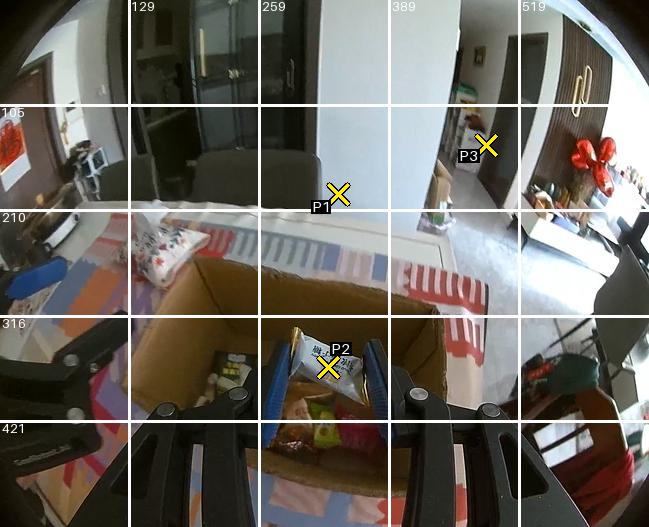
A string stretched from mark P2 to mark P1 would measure 130.0 centimeters.
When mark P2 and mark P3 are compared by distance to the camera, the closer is mark P2.
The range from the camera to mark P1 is 131.3 centimeters.
